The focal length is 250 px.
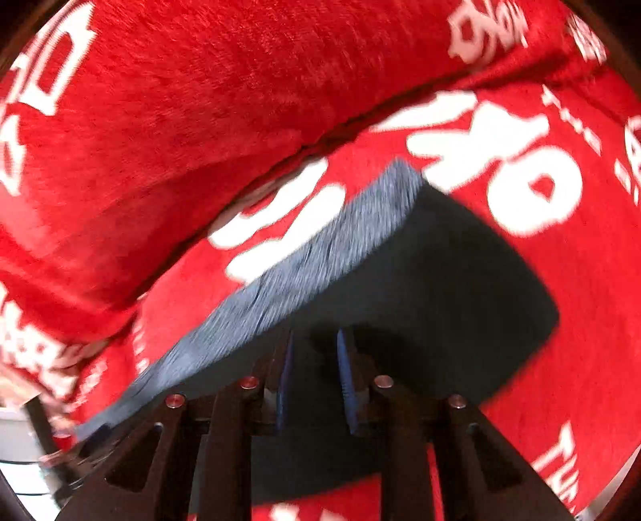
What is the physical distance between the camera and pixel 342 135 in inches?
8.49

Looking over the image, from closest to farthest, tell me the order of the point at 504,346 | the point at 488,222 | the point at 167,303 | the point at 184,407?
the point at 184,407
the point at 504,346
the point at 488,222
the point at 167,303

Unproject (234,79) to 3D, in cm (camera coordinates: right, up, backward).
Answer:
(-5.5, 13.1, -12.4)

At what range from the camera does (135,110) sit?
109 mm

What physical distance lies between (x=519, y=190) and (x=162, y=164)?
27.6cm

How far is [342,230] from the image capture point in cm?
16.0

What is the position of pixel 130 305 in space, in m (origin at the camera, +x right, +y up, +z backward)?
(-0.274, -0.051, -0.288)

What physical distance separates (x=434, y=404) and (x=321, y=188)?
18.7cm

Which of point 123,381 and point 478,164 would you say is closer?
point 478,164

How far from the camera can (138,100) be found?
0.105 meters

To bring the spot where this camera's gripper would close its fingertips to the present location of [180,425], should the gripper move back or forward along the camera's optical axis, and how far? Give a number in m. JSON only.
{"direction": "back", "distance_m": 0.074}

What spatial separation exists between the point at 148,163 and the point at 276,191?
5.00 inches

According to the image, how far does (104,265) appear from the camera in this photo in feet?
0.633

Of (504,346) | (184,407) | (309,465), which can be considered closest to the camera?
(184,407)

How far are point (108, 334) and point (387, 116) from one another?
0.473 metres

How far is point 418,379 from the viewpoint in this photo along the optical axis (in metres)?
0.115

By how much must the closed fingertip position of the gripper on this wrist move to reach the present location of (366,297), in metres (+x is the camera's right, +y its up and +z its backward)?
(0.029, 0.021, -0.015)

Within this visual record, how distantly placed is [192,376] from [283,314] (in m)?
0.110

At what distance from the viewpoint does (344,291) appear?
0.152 meters

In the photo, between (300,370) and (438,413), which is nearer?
(438,413)

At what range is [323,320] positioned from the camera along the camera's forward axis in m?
0.153

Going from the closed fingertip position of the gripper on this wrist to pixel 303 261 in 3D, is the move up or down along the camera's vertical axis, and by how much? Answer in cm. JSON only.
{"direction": "up", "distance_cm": 4.3}

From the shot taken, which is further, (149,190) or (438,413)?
(149,190)

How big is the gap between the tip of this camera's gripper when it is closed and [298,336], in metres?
0.031

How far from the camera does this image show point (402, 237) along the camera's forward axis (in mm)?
141

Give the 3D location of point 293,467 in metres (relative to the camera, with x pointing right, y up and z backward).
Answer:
(-0.014, -0.128, -0.123)

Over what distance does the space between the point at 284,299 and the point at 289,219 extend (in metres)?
0.081
